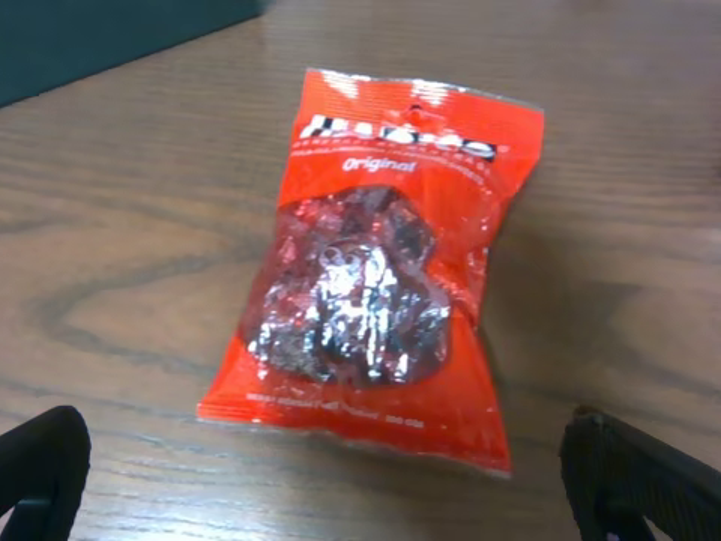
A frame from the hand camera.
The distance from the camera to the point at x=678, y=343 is 214 mm.
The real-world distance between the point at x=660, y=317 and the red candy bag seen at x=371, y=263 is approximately 132 mm.
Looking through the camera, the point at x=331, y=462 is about 189 mm away.
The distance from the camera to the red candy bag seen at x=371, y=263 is 178 mm.
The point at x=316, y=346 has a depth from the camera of 175 mm.
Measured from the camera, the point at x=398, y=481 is 188 mm away.
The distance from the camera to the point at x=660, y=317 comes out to 218 mm.
